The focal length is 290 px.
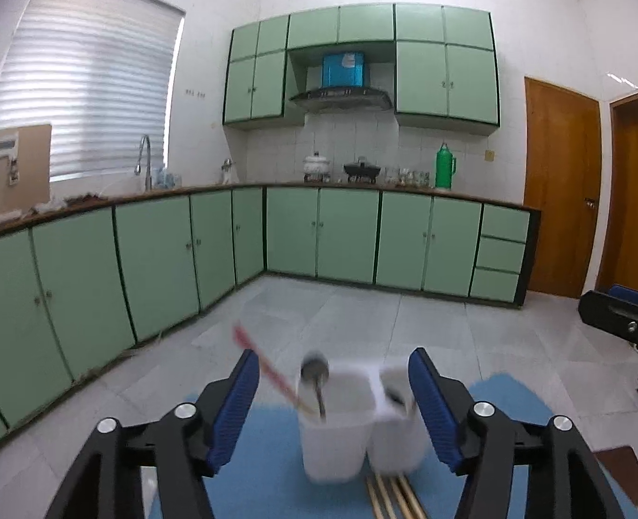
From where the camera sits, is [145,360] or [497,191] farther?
[497,191]

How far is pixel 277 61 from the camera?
2072 millimetres

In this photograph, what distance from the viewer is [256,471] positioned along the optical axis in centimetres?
26.5

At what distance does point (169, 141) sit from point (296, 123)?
3.961 ft

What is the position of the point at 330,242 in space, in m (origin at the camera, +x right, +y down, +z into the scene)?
(0.092, -0.133, 2.225)

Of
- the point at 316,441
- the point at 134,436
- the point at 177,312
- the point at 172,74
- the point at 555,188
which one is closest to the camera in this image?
the point at 134,436

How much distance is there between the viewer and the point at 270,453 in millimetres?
292

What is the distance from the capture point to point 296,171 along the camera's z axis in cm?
274.0

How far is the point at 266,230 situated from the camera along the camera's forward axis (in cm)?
240.1

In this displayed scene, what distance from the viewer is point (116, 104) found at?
53.18 inches

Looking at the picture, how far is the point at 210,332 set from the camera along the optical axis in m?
1.522

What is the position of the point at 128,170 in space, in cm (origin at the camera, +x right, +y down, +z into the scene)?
(-129.9, -62.1, 158.7)

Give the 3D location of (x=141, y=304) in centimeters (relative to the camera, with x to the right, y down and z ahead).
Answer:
(-91.3, 21.2, 126.7)

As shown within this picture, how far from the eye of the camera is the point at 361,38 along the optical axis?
178.8cm

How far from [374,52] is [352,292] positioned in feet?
6.701

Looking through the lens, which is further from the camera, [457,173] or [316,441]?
[457,173]

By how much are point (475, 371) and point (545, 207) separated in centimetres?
183.8

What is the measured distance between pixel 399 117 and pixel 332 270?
4.359 ft

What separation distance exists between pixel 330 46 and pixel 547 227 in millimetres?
2483

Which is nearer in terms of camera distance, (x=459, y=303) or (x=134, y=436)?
(x=134, y=436)

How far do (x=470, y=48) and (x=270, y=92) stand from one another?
1.676m

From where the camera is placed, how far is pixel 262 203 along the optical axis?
92.01 inches

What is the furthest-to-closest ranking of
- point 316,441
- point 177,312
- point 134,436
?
point 177,312, point 316,441, point 134,436
